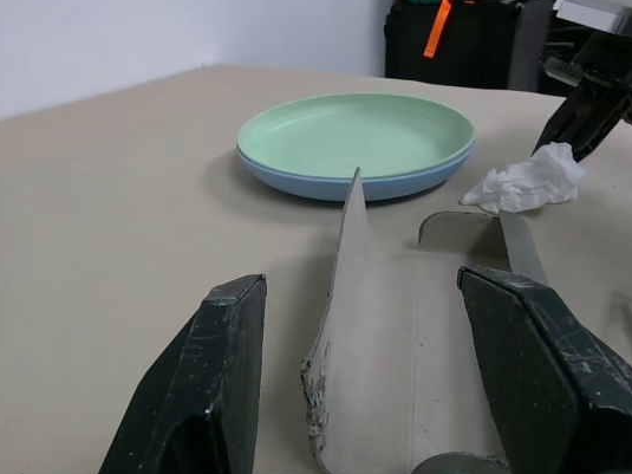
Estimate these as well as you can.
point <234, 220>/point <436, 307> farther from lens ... point <234, 220>
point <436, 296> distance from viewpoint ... 209 millimeters
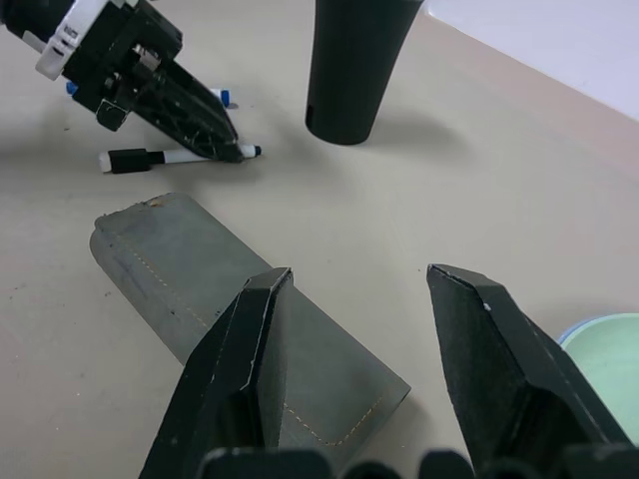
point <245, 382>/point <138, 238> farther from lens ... point <138, 238>
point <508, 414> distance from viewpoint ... 65 millimeters
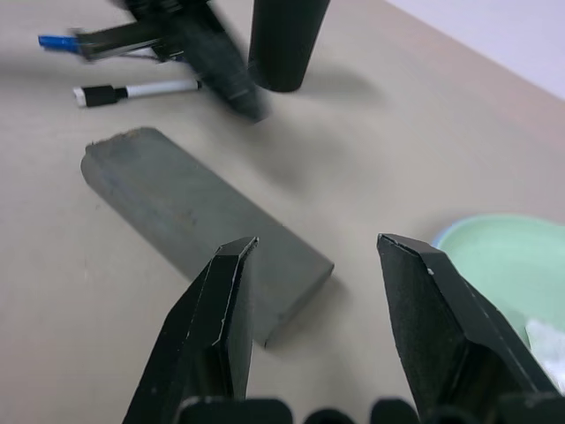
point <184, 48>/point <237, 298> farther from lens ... point <184, 48>
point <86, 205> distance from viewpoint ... 216 millimeters
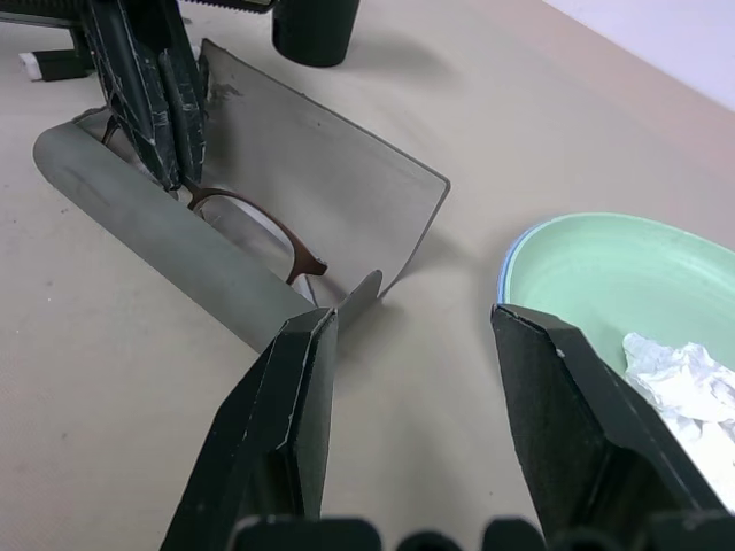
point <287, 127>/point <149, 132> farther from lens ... point <287, 127>
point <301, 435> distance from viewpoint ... 66 millimeters
